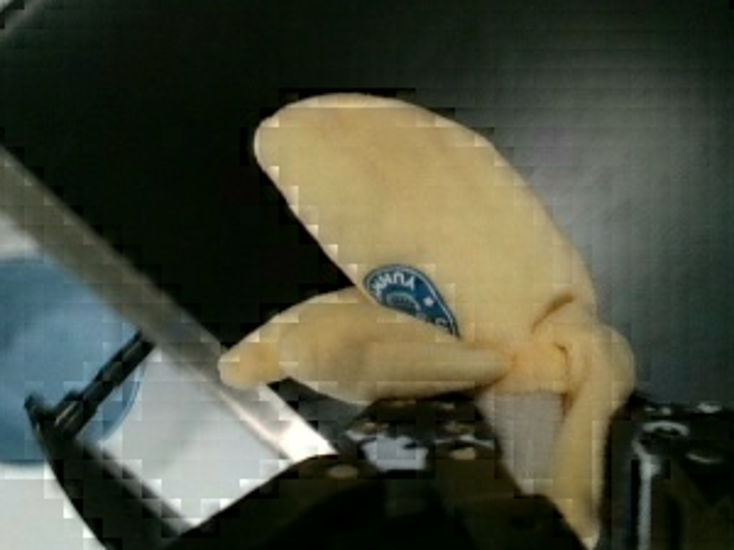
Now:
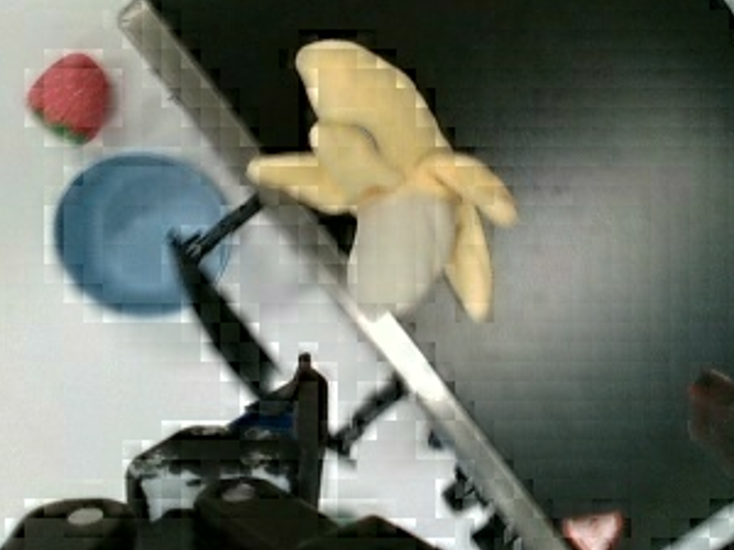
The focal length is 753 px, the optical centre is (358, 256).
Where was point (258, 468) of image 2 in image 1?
on the gripper
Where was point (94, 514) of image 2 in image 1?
on the gripper
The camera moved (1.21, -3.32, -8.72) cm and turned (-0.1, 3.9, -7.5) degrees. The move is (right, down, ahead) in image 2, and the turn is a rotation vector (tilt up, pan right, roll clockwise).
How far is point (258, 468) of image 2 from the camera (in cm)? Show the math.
Match in image 1: it moves with the camera, so can't triangulate
Estimated depth ~ 11.3 cm
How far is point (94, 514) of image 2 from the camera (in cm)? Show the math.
Match in image 1: it moves with the camera, so can't triangulate
Estimated depth ~ 9.3 cm
